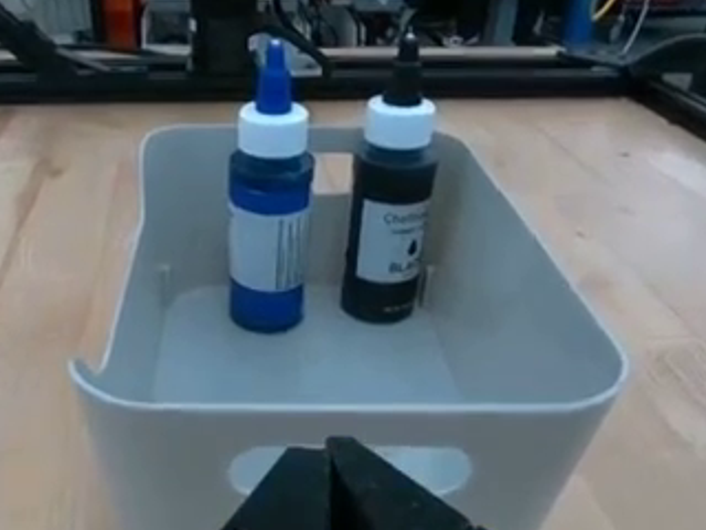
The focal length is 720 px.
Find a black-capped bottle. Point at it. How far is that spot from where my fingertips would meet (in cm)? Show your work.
Where the fingertips would meet: at (325, 465), depth ≈ 10.9 cm
Black-capped bottle: at (396, 164), depth ≈ 28.7 cm
Forward = object depth - fingertip depth = 28.7 - 10.9 = 17.8 cm
Right of the fingertips ≈ 4.6 cm
Down from the fingertips ≈ -9.0 cm
Distance = sqrt(forward^2 + right^2 + down^2) = sqrt(17.8^2 + 4.6^2 + (-9.0)^2) = 20.5 cm
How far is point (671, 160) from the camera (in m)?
0.511
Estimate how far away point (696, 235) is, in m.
0.413
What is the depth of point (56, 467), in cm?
25.7
